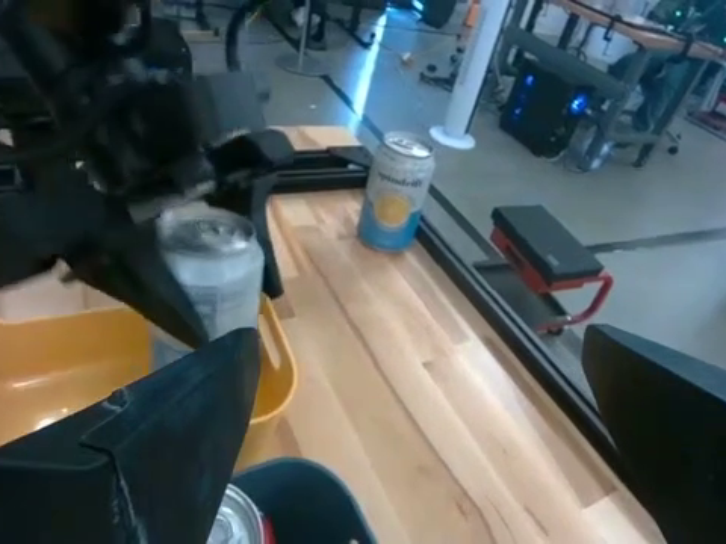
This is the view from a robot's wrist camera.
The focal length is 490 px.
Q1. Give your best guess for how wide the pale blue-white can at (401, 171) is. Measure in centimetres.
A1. Just about 6.2 cm.

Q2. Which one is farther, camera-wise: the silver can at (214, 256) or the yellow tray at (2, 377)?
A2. The more distant is the yellow tray.

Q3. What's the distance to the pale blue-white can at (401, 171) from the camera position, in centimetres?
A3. Close to 49.3 cm.

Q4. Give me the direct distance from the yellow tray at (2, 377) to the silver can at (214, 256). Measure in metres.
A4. approx 0.193 m

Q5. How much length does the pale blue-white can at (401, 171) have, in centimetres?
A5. Approximately 12.9 cm.

